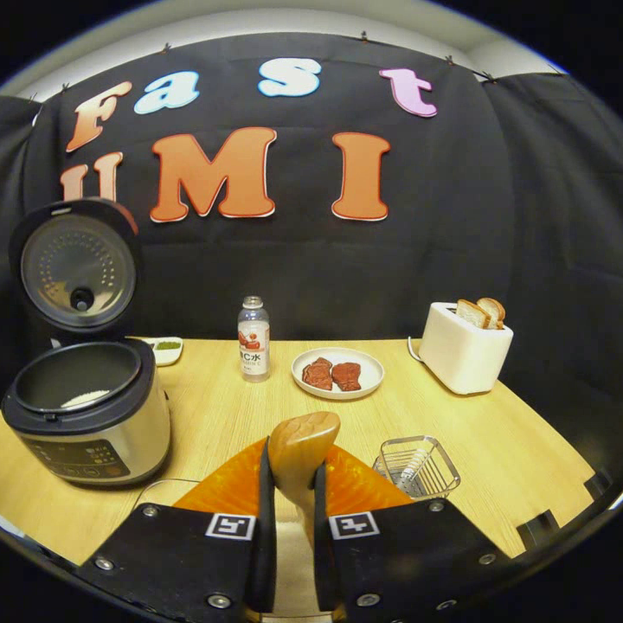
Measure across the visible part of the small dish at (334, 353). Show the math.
Actual size ~ 21.2 cm
Edges: (291, 370), (384, 377)
Size in the image = sqrt((384 - 291)**2 + (377 - 370)**2) = 93 px
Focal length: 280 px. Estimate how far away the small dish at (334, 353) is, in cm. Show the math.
Distance = focal length * actual size / size in the image = 280 * 21.2 / 93 = 63.8 cm
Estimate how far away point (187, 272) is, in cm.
78.0
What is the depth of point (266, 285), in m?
0.799
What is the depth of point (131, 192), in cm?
67.0
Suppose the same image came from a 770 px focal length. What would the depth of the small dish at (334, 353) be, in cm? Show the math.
Distance = focal length * actual size / size in the image = 770 * 21.2 / 93 = 175.5 cm
